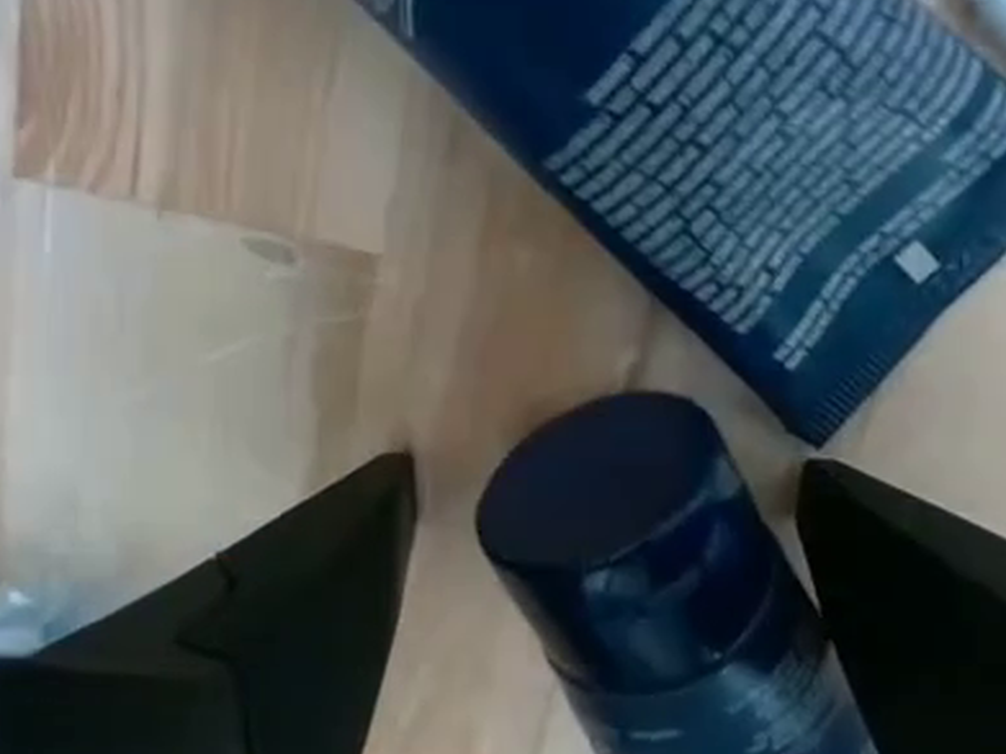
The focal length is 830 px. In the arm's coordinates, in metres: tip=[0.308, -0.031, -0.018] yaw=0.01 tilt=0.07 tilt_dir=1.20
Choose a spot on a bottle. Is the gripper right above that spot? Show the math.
Bottle: pixel (626, 539)
Going straight down, the gripper lands at: (607, 490)
Error right in the picture ≈ -0.001 m
Error up in the picture ≈ 0.008 m, after correcting for the viewing angle (in raw pixels, the point is below the landing spot)
Picture right, in the arm's axes = (cos(yaw), sin(yaw)) = (cos(0.01), sin(0.01)) = (1.000, 0.010)
Picture up, in the arm's axes = (-sin(yaw), cos(yaw)) = (-0.010, 1.000)
Move = error right × picture right + error up × picture up = -0.001 × (1.000, 0.010) + 0.008 × (-0.010, 1.000) = (-0.001, 0.008) m
Goal = tip + move = (0.308, -0.031) + (-0.001, 0.008) = (0.307, -0.023) m
Distance to move = √((-0.001)² + 0.008²) = 0.008 m
Lined up (within 0.02 m)? 0.008 < 0.02, so yes
